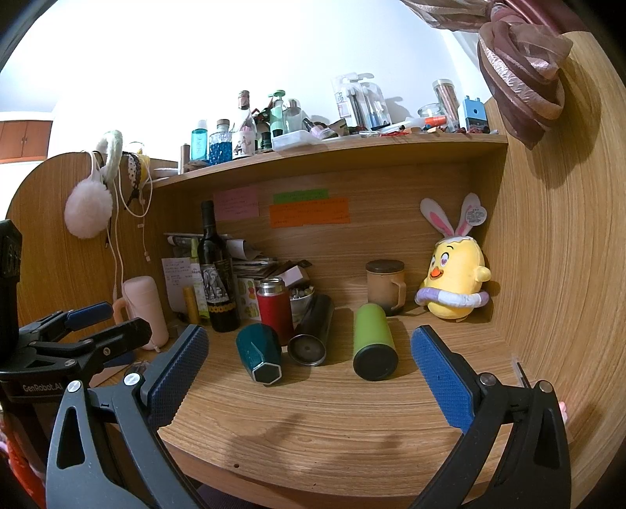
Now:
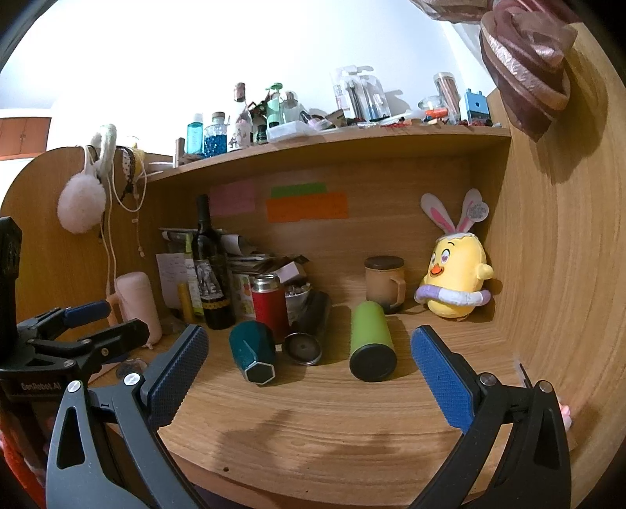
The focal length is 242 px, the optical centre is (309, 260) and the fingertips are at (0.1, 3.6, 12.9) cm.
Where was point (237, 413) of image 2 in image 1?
[244, 412]
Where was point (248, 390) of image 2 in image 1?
[254, 390]
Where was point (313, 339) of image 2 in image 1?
[318, 341]
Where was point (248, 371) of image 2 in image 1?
[256, 372]
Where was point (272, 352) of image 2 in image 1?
[278, 353]
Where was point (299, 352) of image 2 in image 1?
[303, 353]
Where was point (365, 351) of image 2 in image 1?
[367, 351]
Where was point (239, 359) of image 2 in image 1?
[247, 360]
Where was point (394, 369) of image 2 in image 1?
[395, 369]
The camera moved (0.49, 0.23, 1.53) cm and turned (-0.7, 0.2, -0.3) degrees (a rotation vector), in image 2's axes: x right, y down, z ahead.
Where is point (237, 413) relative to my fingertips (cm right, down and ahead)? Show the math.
Same point in image 1: (244, 412)
Lens distortion: too large to triangulate
Depth ≈ 26.0 cm
Right of the camera ≈ -9.4 cm
Down from the camera ≈ 19.9 cm
From the fingertips = (right, down, depth) - fingertips = (-9.4, 19.9, 26.0) - (0.1, 3.6, 12.9) = (-9.5, 16.3, 13.1) cm
Between the fingers? no
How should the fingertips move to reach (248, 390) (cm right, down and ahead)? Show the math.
Same point in image 1: (254, 390)
Lens distortion: too large to triangulate
Depth ≈ 30.7 cm
Right of the camera ≈ -8.8 cm
Down from the camera ≈ 18.9 cm
From the fingertips = (right, down, depth) - fingertips = (-8.8, 18.9, 30.7) - (0.1, 3.6, 12.9) = (-8.9, 15.3, 17.8) cm
Between the fingers? no
